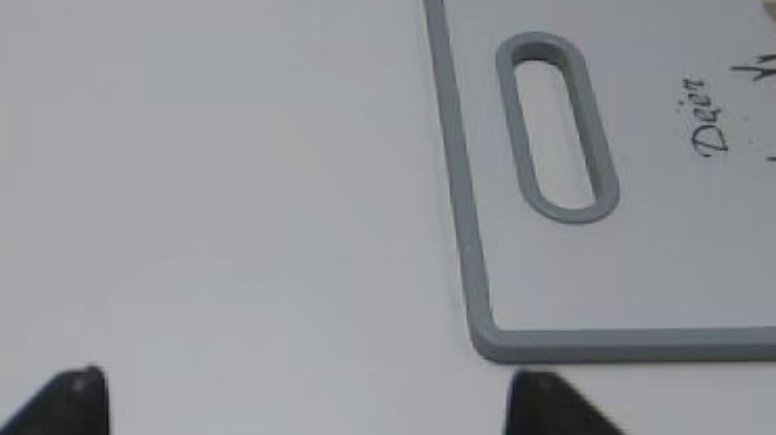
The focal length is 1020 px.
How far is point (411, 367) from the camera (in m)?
0.375
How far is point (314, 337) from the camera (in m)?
0.385
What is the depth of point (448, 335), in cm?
38.4
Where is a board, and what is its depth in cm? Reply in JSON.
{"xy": [756, 157], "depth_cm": 42.7}
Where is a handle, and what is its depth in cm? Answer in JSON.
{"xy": [534, 47], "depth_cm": 47.5}
